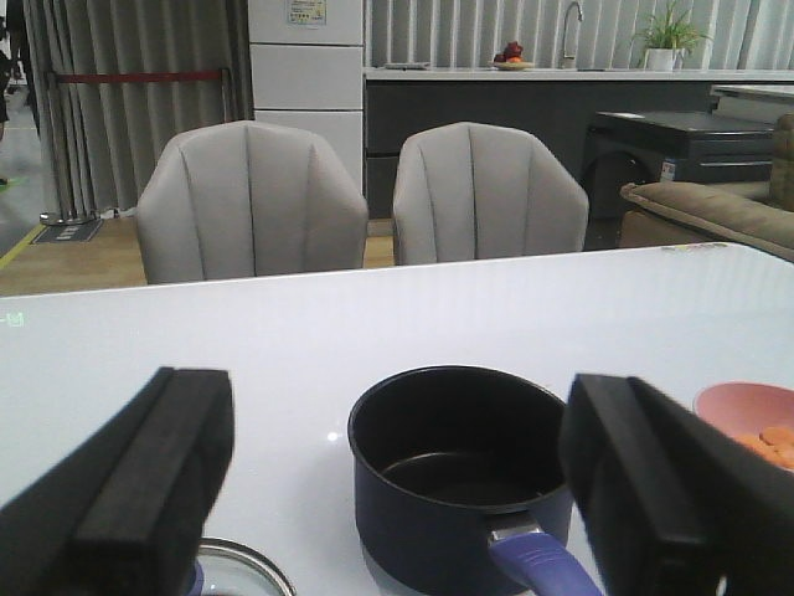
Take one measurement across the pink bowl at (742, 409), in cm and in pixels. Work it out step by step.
True size ≈ 4.4 cm
Opposite edges: (743, 383), (743, 433)
Size in the image = 433 - 383 = 50 px
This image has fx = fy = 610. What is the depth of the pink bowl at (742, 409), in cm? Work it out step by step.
Distance = focal length · true size / size in the image = 610 · 4.4 / 50 = 53.7 cm
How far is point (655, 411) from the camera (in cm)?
9.5
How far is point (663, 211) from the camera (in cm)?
172.2
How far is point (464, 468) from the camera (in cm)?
52.2
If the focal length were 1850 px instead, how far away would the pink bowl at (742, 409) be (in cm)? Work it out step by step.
Distance = focal length · true size / size in the image = 1850 · 4.4 / 50 = 162.8 cm
